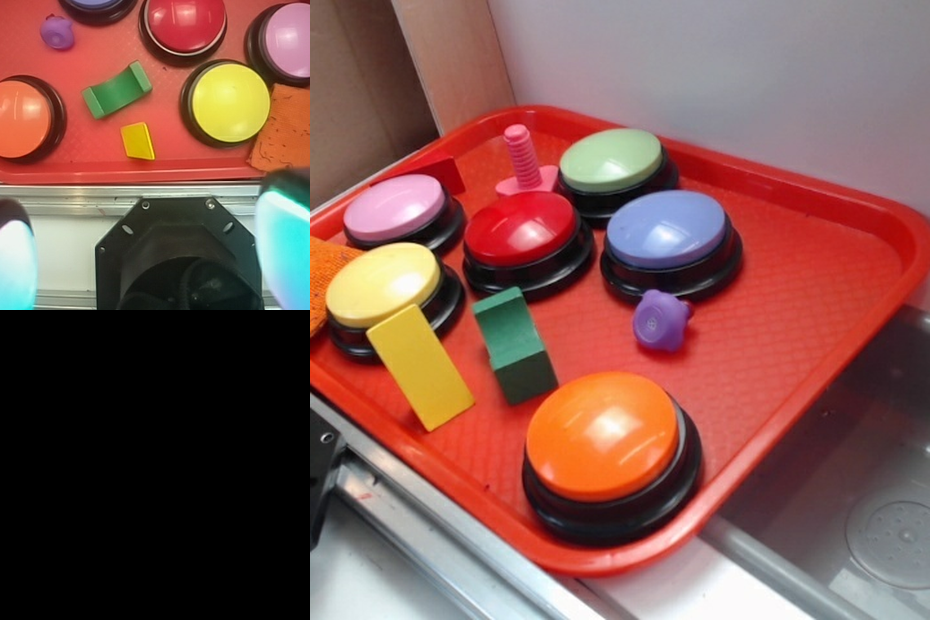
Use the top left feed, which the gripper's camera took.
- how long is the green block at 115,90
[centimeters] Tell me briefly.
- close to 6.1 centimetres
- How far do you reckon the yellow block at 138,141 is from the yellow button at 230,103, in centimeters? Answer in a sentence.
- The distance is about 8.9 centimetres.
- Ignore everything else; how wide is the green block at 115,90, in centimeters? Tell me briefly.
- Looks like 3.0 centimetres.
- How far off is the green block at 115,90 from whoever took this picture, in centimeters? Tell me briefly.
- 28.8 centimetres.
